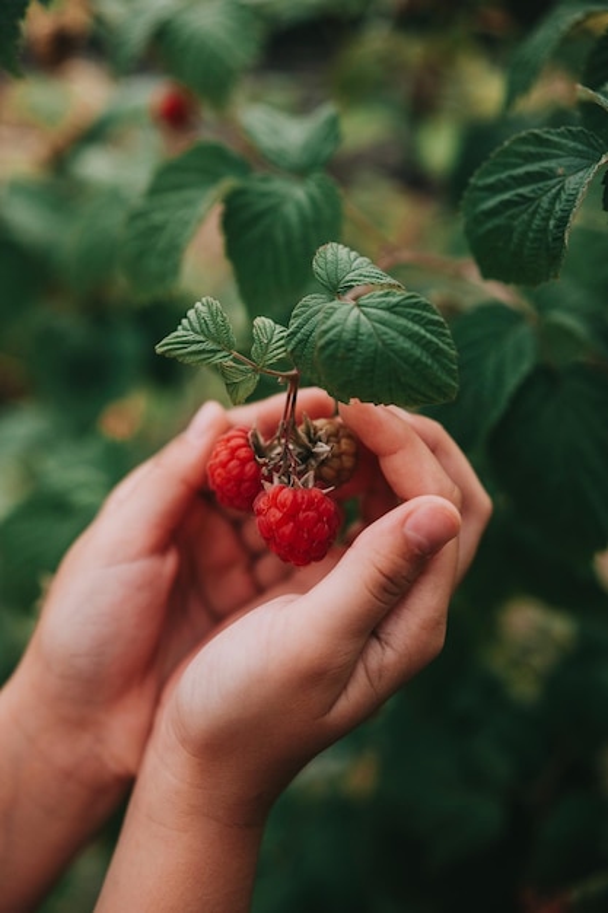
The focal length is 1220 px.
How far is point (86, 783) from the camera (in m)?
0.430
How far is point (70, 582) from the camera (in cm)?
41.4
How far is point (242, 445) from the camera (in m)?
0.336
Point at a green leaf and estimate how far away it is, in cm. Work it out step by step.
Pixel: (375, 347)
Endpoints: (287, 328), (455, 365)
Apparent span = sqrt((455 - 287)^2 + (365 - 328)^2) = 172 px
Real span: about 4.2 cm
Depth = focal length * real span / apparent span = 1220 * 4.2 / 172 = 29.8 cm
